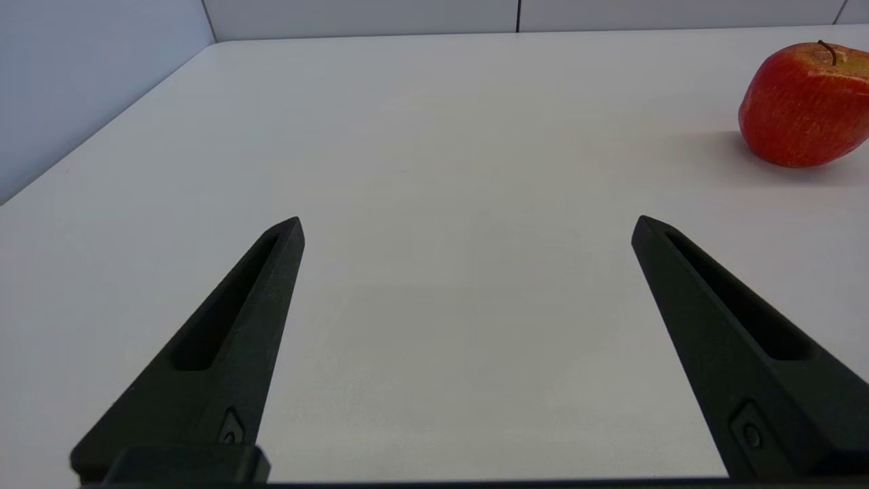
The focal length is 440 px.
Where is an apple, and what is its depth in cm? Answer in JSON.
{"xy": [805, 104], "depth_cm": 29.0}
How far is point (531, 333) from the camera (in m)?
0.23
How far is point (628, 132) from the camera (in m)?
0.38
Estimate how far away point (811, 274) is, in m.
0.25
